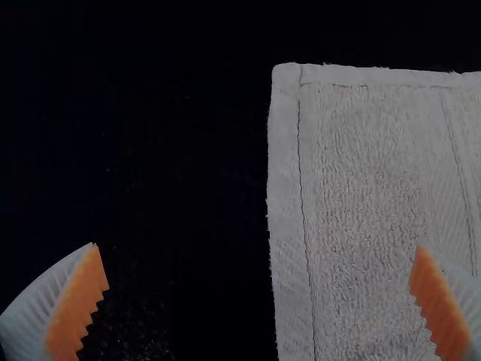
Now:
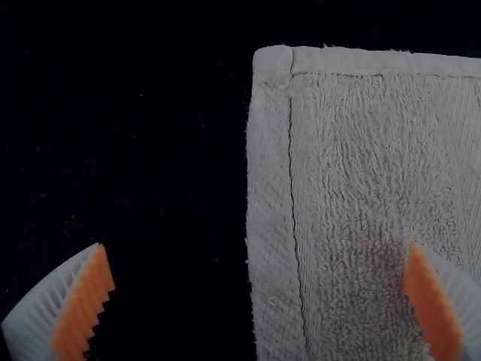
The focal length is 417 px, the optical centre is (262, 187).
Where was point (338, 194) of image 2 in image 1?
[332, 168]
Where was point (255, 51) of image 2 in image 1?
[274, 67]
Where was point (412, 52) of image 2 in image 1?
[390, 68]
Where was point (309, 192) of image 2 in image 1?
[311, 166]
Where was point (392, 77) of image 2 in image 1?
[374, 87]
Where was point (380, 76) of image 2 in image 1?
[365, 86]
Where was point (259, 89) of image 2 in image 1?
[276, 94]
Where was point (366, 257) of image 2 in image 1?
[352, 213]
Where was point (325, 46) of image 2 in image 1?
[324, 64]
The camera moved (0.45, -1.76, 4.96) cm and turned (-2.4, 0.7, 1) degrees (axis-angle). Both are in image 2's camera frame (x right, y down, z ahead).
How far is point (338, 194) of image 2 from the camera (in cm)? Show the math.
Match in image 1: (332, 168)
Lens distortion: small
Corrected for the turn = (332, 168) rotated by (2.4, -0.7, -1) degrees = (326, 149)
Disparity in y = 149 − 194 = -45 px
Pixels from centre = 149 − 187 = -38 px
Depth = (focal length × move down − pixels from centre × move ahead) / disparity = (417 × (-1.76) − (-38) × 4.96) / (-45) = (-733.92 − (-188.48)) / (-45) = -545.44 / (-45) = 12.1 cm
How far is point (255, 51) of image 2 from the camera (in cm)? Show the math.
Match in image 1: (274, 67)
Lens distortion: too large to triangulate
Estimated depth ≈ 13.6 cm
